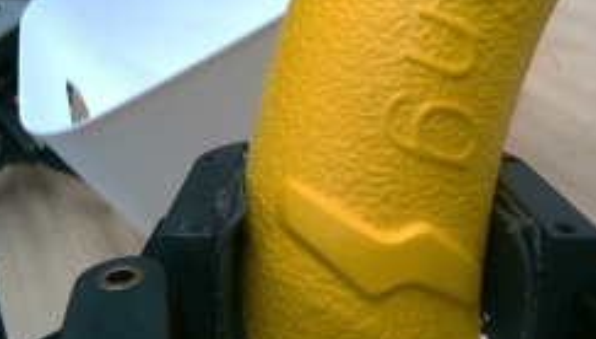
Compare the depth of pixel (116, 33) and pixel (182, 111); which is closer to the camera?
Pixel (182, 111)
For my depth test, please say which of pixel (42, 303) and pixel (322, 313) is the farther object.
Pixel (42, 303)
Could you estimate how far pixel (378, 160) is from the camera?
7.1 cm
